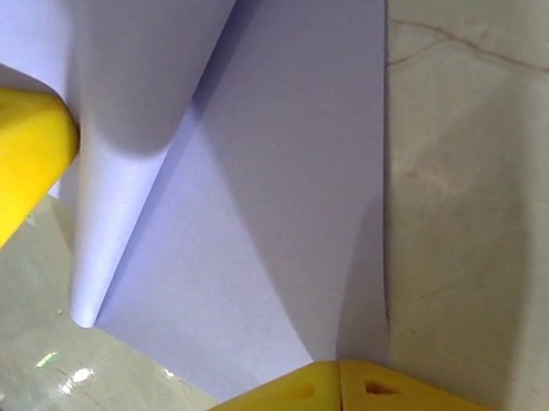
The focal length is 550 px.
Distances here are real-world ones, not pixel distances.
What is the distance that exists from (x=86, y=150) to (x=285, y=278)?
46 mm

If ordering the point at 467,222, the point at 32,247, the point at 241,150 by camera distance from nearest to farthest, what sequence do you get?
1. the point at 467,222
2. the point at 241,150
3. the point at 32,247

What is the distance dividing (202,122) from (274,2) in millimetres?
27

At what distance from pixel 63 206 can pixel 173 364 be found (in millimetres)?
50

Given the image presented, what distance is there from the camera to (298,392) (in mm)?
82

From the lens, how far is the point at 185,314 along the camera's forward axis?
12.2cm

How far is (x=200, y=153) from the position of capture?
0.096m

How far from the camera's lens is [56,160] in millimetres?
110

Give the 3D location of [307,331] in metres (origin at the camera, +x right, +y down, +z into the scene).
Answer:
(0.006, 0.022, 0.094)

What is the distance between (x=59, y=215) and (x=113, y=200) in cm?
5.2

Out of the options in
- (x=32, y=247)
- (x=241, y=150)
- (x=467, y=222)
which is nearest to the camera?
(x=467, y=222)

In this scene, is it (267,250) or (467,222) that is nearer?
(467,222)

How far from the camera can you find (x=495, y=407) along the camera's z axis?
7.3cm

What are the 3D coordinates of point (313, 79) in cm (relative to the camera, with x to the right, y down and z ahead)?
(0.5, -1.7, 7.2)

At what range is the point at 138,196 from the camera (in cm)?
10.8

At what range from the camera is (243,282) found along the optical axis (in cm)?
10.2

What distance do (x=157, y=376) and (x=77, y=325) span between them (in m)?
0.042

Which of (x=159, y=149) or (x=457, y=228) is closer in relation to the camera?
(x=457, y=228)

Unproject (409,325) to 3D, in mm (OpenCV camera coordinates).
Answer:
(20, 17, 78)

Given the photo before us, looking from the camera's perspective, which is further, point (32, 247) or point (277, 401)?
point (32, 247)

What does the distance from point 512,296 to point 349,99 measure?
1.26 inches

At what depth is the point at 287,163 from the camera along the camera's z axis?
8.2 cm

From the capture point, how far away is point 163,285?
0.405ft
